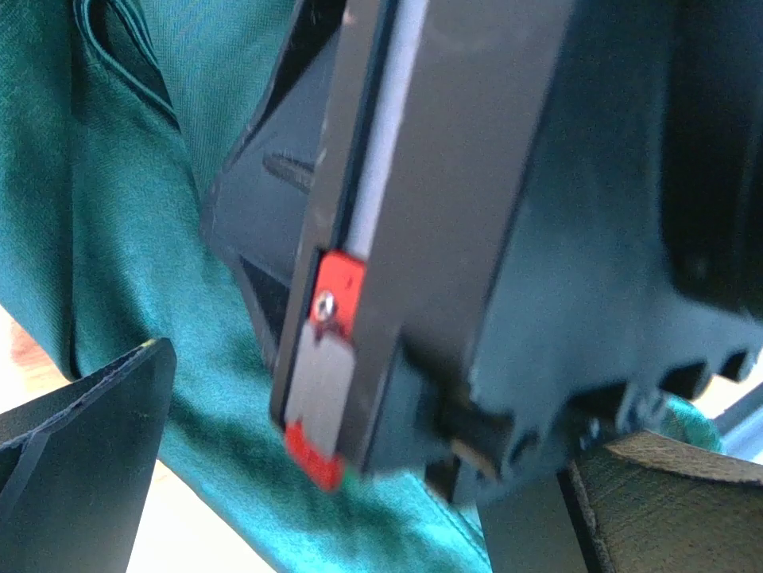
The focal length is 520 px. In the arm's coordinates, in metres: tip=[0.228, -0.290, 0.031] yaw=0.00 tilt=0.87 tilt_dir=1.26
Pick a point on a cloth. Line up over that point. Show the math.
Cloth: at (43, 116)
Going straight down, the gripper lands at: (296, 349)
Offset right in the image ≈ -0.069 m
Offset up in the image ≈ 0.063 m
Image right, in the arm's axes = (cos(yaw), sin(yaw)) = (cos(0.00), sin(0.00)) = (1.000, 0.000)
Image up, in the arm's axes = (-sin(yaw), cos(yaw)) = (0.000, 1.000)
Move = offset right × image right + offset up × image up = -0.069 × (1.000, 0.000) + 0.063 × (0.000, 1.000) = (-0.069, 0.063) m
New position = tip + move = (0.228, -0.290) + (-0.069, 0.063) = (0.159, -0.227) m
Length of the move = √((-0.069)² + 0.063²) = 0.093 m
Lined up before moving (within 0.02 m)? 0.093 ≥ 0.02, so no
